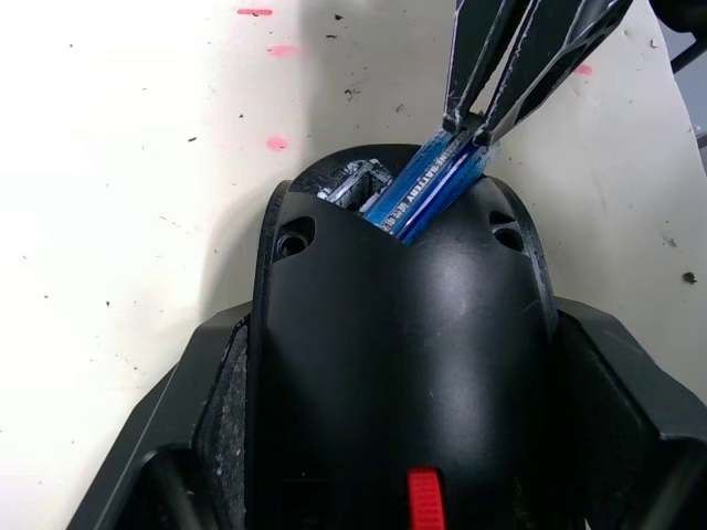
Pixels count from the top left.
The range from the camera to the battery at (426,187) is 0.090m.
Between pixel (629,358) and pixel (684,306), the lens is nearest to pixel (629,358).
In camera coordinates, pixel (242,105) has a depth of 0.130m.
The camera is separated from pixel (33,250) by 0.109m.
Pixel (327,490) appears at a camera distance of 0.070m.
